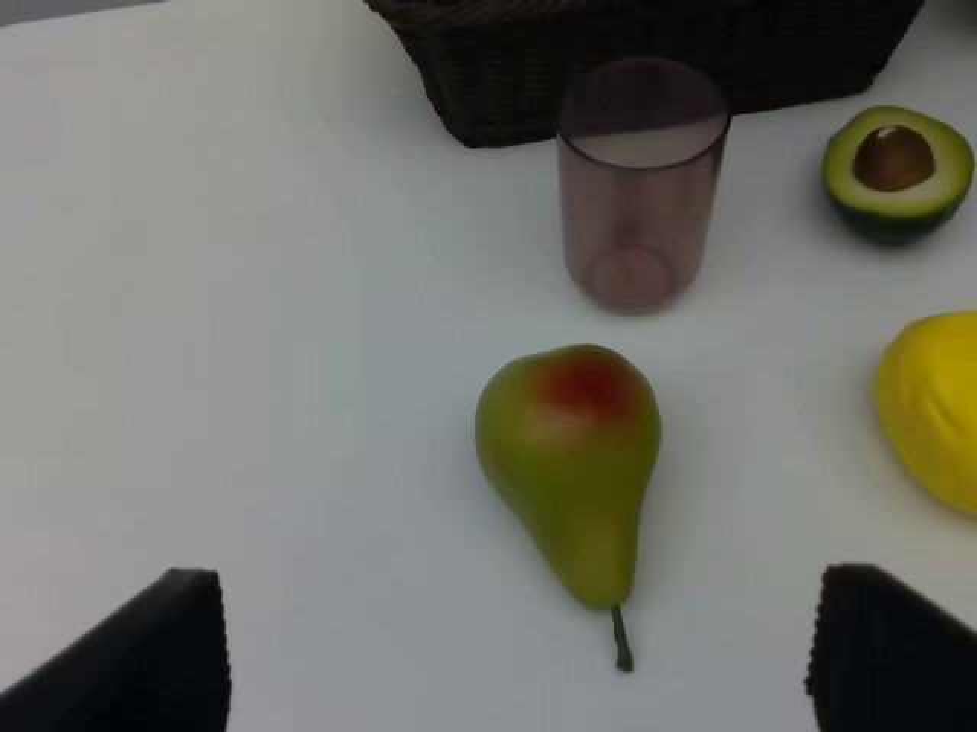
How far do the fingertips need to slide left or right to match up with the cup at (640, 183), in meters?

Right by 0.053 m

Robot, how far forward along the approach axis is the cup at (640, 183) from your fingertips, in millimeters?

252 mm

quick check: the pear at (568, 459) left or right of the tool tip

Right

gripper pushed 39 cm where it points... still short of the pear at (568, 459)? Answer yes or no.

No

